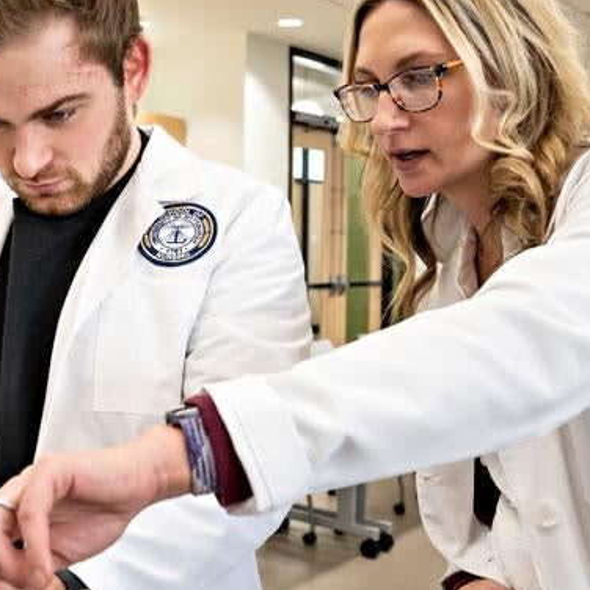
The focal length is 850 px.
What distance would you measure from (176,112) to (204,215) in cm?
497

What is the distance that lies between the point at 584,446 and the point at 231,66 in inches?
200

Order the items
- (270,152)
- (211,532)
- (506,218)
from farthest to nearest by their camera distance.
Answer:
1. (270,152)
2. (506,218)
3. (211,532)

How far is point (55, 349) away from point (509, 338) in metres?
0.60

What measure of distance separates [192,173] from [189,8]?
13.8 feet

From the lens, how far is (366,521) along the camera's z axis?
427 cm

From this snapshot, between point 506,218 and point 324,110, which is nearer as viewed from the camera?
point 506,218

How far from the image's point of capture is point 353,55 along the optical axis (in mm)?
1289

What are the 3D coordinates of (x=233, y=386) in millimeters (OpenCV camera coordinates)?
(-45, 66, 606)

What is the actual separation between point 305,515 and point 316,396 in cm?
398

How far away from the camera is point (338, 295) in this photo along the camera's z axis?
6.60 m

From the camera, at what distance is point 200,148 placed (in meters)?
5.79

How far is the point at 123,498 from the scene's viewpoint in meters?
0.58

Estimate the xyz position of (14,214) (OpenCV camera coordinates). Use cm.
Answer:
(-39, -11, 119)

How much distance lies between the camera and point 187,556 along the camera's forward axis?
0.83 meters

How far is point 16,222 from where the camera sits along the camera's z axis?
1.17m

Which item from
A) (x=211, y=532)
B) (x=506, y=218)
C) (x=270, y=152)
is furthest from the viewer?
(x=270, y=152)

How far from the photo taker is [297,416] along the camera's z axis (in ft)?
1.96

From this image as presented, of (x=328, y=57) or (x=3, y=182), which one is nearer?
(x=3, y=182)

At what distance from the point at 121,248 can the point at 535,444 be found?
0.56 m

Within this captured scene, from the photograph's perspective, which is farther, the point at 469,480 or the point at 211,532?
the point at 469,480

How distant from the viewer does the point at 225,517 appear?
87cm

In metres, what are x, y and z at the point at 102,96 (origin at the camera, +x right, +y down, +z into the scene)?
(-0.24, -0.24, 1.04)
